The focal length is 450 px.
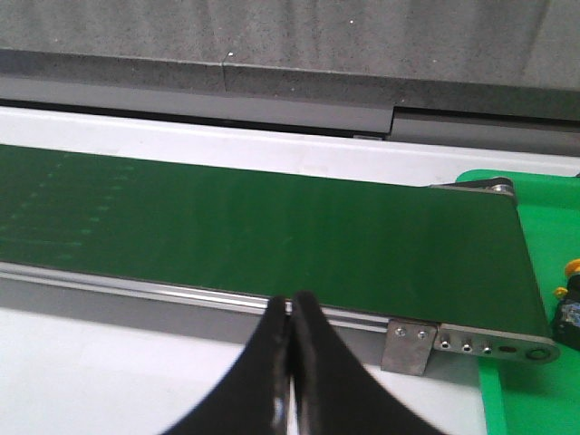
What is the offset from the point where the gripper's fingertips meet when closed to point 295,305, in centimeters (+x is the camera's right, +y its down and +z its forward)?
(-0.1, -0.9, -1.1)

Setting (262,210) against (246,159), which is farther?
(246,159)

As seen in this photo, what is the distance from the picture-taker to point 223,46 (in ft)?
1.976

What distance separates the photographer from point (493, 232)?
38.3cm

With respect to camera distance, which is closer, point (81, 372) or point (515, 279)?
point (515, 279)

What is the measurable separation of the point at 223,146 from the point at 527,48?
0.416 meters

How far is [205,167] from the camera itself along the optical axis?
455mm

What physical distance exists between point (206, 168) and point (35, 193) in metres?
0.161

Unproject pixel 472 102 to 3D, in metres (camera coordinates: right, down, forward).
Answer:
(0.220, -0.124, 0.534)

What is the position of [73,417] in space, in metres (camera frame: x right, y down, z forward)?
(-0.163, 0.161, 0.345)

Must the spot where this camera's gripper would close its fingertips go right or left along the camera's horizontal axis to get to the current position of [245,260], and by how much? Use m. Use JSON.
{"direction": "left", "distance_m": 0.037}

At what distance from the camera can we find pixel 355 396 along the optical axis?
7.0 cm

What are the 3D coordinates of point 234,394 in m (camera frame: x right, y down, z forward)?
(-0.008, 0.030, 0.071)

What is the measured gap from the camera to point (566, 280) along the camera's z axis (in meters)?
0.429

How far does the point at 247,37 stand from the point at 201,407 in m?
0.615

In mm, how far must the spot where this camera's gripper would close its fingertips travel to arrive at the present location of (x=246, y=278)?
239

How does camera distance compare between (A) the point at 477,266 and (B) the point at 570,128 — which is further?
(B) the point at 570,128

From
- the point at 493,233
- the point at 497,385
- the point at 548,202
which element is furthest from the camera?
the point at 548,202

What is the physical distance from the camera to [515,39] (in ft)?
1.979

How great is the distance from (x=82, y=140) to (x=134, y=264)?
0.324 meters

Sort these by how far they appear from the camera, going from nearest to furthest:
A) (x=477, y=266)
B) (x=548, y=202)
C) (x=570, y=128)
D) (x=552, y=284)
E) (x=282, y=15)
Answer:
(x=477, y=266)
(x=552, y=284)
(x=548, y=202)
(x=570, y=128)
(x=282, y=15)

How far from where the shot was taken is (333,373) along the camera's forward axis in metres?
0.076

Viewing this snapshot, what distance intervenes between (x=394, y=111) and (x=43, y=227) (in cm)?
42.6

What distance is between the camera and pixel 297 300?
106mm

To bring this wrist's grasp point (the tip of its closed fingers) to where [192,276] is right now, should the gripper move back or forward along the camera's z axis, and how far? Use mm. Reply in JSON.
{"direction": "forward", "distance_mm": 237}

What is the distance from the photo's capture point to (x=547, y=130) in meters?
0.560

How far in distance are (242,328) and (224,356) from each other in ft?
0.098
